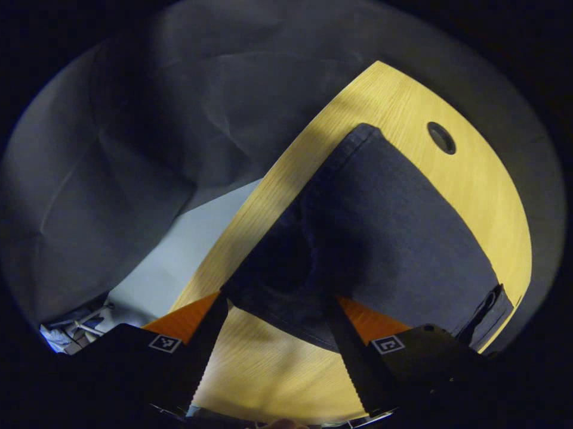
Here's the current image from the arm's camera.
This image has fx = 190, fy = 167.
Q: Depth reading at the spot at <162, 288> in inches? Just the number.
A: 25.2
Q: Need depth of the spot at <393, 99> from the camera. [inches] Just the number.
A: 6.0
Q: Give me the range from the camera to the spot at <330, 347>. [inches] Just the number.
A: 4.7
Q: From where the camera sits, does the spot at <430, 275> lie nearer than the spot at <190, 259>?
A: yep
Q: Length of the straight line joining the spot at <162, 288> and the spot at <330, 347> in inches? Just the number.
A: 31.9
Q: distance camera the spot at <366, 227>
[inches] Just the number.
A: 5.2
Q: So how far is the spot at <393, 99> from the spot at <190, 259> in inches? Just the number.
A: 33.4
